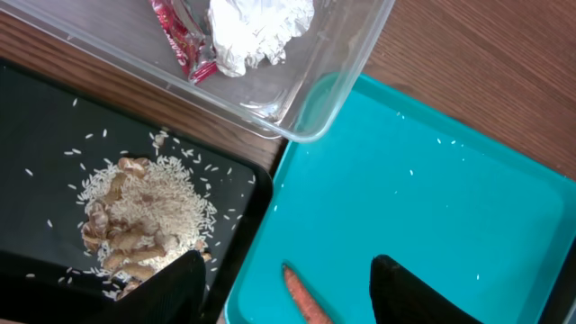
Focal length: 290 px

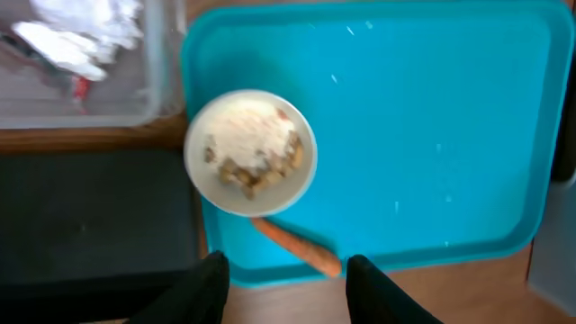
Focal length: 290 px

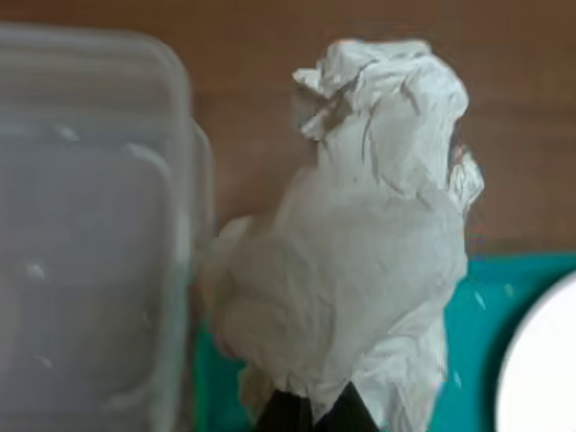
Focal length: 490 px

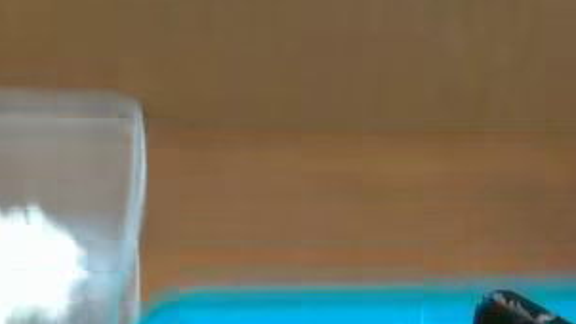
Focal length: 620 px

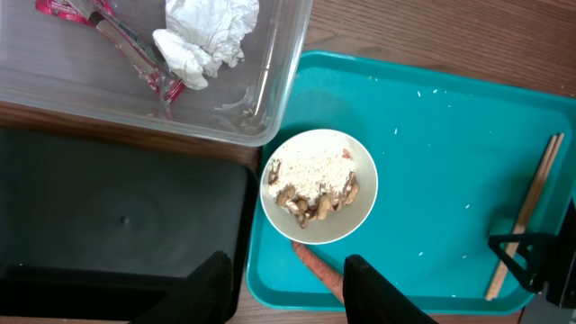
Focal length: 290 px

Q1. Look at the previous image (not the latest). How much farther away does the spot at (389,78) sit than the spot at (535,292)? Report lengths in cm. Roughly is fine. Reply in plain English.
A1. 18 centimeters, approximately.

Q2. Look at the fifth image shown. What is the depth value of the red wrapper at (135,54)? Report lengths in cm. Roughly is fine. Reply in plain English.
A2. 22 centimeters from the camera.

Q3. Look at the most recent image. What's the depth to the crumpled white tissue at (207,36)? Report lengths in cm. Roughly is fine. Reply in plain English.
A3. 25 centimeters or so.

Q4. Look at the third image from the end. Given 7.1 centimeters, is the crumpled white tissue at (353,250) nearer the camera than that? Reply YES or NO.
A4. NO

